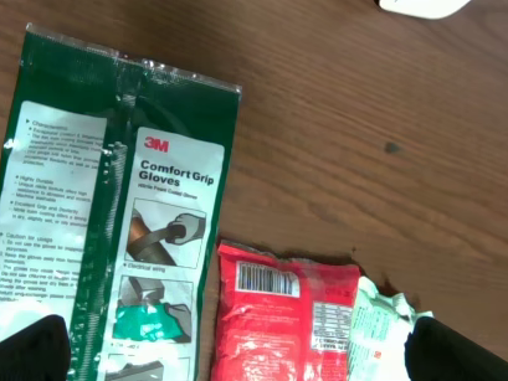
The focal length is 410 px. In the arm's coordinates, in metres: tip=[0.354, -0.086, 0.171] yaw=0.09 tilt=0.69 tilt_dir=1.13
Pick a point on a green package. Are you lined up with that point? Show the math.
Green package: at (121, 133)
Where the gripper would land if lowered straight down: (128, 283)
Offset right in the image ≈ -0.009 m
Offset up in the image ≈ 0.093 m
Image right, in the arm's axes = (cos(yaw), sin(yaw)) = (cos(0.09), sin(0.09)) = (0.996, 0.090)
Image up, in the arm's axes = (-sin(yaw), cos(yaw)) = (-0.090, 0.996)
Move = offset right × image right + offset up × image up = -0.009 × (0.996, 0.090) + 0.093 × (-0.090, 0.996) = (-0.017, 0.092) m
Goal = tip + move = (0.354, -0.086) + (-0.017, 0.092) = (0.337, 0.006) m
Distance to move = √((-0.017)² + 0.092²) = 0.094 m
Lined up (within 0.02 m)? 0.094 ≥ 0.02, so no
